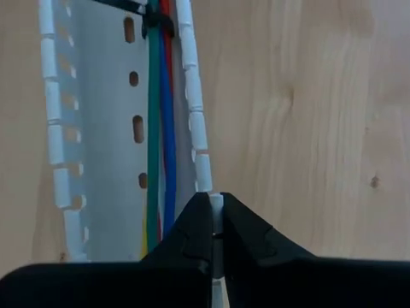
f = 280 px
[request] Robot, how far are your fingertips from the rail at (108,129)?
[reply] about 6.7 centimetres
